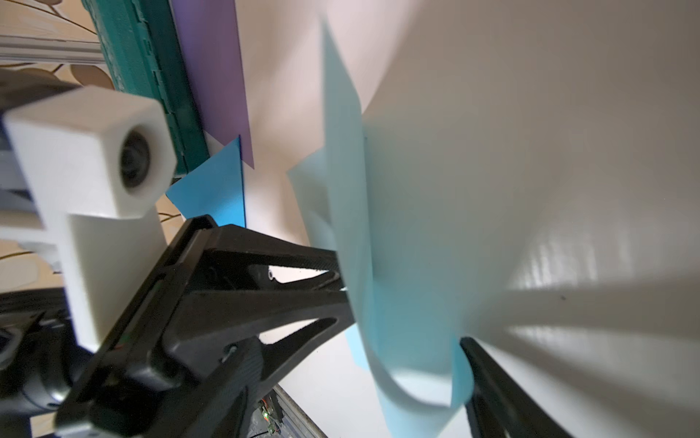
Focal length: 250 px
Give me the direct distance from the surface at (482,253) to the surface at (464,305). ~0.024 m
Give me the direct distance from the surface at (552,237) to the surface at (482,422). ~0.060 m
Give me the direct distance from the surface at (580,329) to the surface at (419,41). ~0.094 m
What distance is the surface at (464,305) from the camera at? ~0.096 m
